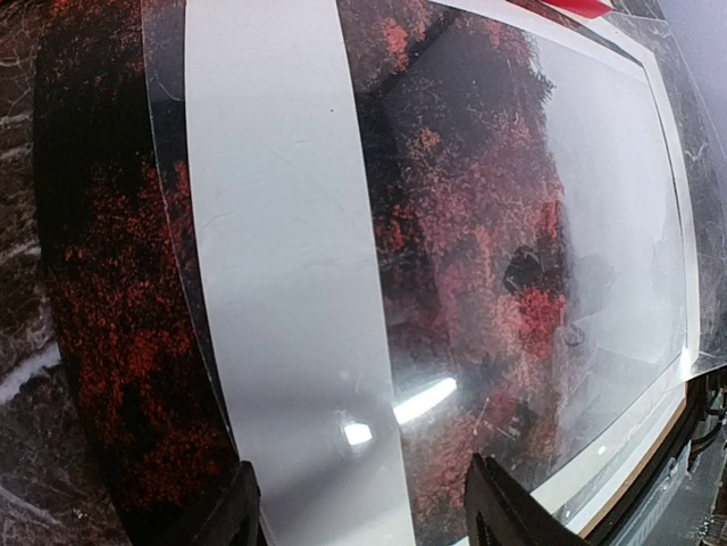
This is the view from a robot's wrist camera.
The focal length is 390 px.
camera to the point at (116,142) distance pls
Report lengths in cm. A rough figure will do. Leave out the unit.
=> 8
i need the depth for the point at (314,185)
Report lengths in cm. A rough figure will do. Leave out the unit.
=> 11
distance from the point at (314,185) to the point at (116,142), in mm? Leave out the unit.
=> 56
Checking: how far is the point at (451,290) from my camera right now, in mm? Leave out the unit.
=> 129
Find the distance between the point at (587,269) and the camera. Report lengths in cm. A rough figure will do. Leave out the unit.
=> 17
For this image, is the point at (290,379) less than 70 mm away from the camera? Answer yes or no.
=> no
